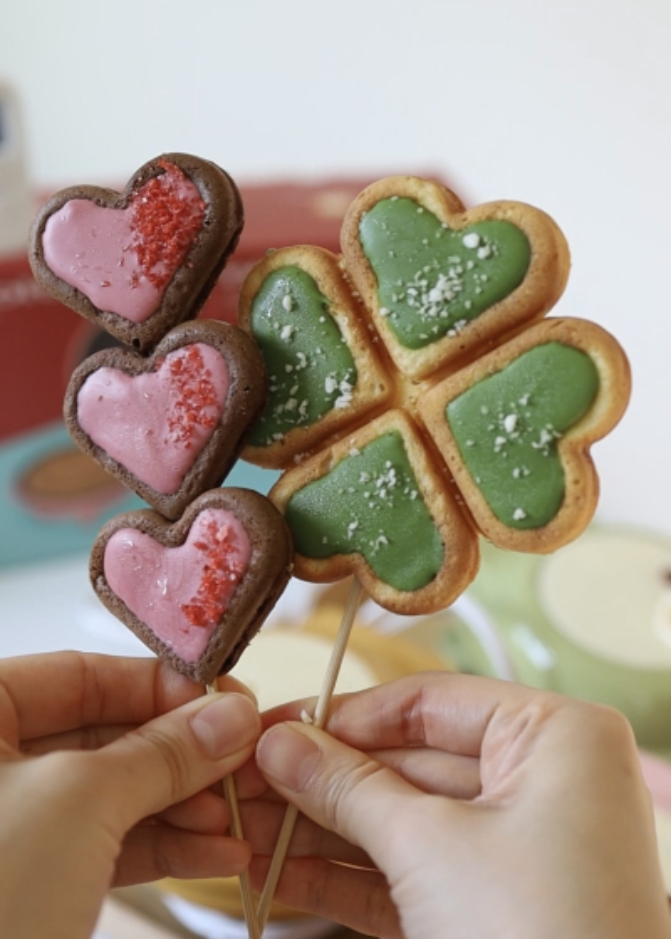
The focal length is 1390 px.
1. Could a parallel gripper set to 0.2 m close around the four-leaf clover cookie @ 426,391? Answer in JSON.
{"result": true}
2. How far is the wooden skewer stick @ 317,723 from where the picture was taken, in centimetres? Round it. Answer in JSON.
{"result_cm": 35}
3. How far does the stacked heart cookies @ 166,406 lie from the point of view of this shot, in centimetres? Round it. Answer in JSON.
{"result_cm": 33}
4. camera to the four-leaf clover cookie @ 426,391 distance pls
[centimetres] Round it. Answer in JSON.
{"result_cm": 33}
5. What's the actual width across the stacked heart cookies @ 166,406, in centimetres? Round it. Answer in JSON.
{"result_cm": 5}
